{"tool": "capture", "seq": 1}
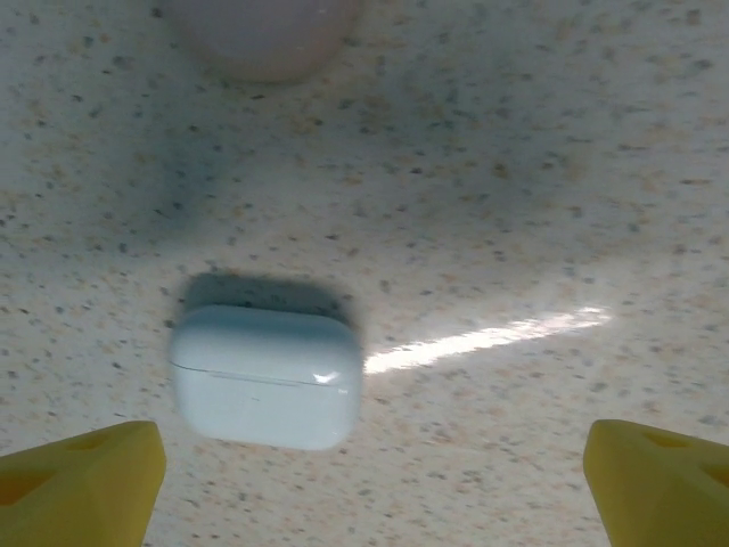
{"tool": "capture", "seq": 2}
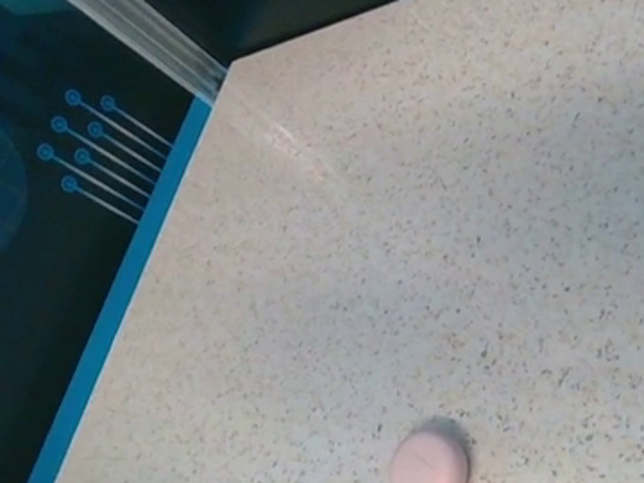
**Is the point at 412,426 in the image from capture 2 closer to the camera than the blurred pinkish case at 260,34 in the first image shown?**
no

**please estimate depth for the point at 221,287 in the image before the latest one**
around 14 cm

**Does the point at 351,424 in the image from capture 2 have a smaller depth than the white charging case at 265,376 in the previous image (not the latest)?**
no

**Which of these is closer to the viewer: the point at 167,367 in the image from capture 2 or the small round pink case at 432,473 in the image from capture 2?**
the small round pink case at 432,473 in the image from capture 2

